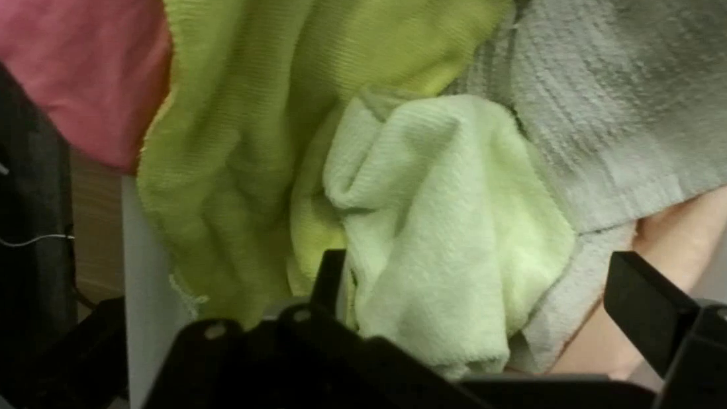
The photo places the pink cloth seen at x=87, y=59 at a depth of 19.1 centimetres.
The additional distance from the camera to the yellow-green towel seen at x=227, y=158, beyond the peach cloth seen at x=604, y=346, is 2.9 centimetres.
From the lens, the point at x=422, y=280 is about 18.6 centimetres away.
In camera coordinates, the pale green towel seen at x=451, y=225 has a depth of 18.2 centimetres.
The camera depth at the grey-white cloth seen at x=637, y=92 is 18.6 centimetres.
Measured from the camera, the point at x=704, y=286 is 18.5 centimetres away.
